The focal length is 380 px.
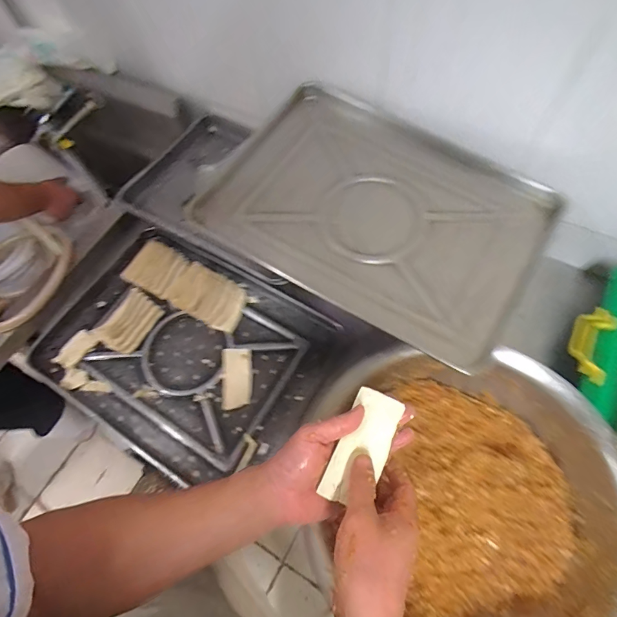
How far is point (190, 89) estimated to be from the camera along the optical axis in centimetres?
96.5

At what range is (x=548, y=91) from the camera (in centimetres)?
61.7

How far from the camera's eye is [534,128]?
0.66 metres

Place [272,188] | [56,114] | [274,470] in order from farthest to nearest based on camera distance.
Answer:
[56,114] > [272,188] > [274,470]

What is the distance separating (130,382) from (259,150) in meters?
0.55

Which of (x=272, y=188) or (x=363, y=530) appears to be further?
(x=272, y=188)

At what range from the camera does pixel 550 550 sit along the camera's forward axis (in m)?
0.58

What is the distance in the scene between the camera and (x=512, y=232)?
67.4 centimetres

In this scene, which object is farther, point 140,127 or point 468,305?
point 140,127

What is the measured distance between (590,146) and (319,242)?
494 millimetres

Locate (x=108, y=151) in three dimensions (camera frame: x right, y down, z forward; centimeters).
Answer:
(-64.9, -51.1, 122.6)

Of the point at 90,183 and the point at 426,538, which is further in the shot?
the point at 90,183

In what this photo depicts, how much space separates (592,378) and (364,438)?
46.4cm

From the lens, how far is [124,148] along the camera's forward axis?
117.0 cm

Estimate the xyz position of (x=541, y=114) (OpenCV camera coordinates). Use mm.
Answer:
(398, -331, 644)

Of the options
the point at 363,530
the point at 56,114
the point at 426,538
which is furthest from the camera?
the point at 56,114

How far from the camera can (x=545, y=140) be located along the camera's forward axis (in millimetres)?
668

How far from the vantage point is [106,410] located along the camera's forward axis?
764mm

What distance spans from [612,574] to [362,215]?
644mm

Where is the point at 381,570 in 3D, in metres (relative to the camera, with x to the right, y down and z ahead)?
(0.060, 0.216, 0.310)

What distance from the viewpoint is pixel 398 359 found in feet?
2.13

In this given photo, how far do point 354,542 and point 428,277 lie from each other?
0.44m

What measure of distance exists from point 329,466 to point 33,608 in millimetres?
293
